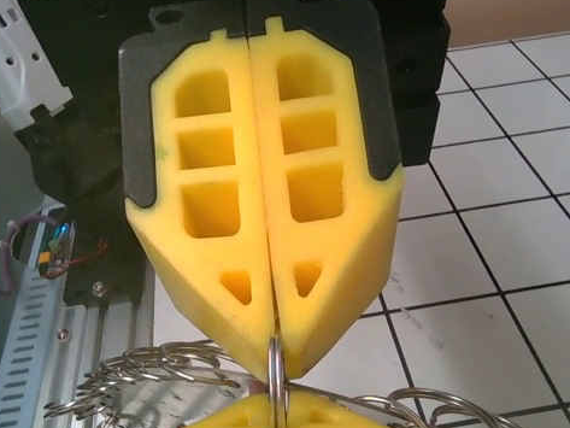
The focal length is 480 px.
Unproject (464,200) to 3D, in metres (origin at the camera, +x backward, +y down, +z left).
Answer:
(-0.484, -0.013, -0.180)

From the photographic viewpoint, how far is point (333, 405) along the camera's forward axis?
0.08m

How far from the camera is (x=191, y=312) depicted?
0.09 metres

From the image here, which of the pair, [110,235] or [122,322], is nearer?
[122,322]

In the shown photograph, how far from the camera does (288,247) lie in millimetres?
82

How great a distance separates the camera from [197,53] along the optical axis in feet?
0.32

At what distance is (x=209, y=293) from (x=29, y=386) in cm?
36.9

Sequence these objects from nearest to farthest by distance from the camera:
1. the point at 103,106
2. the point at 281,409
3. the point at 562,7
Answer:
the point at 281,409
the point at 103,106
the point at 562,7

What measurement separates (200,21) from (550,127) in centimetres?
55.9

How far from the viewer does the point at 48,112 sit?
361 mm

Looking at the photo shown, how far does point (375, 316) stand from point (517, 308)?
0.385 feet

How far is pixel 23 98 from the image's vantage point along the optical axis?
349 mm

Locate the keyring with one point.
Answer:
[275, 379]

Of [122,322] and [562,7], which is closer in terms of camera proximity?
[122,322]

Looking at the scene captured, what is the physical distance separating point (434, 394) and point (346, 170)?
0.954 feet

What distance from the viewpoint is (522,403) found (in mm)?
338

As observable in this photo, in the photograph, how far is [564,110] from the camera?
22.75 inches

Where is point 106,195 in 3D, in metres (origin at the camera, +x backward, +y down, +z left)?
(-0.431, -0.016, 0.163)
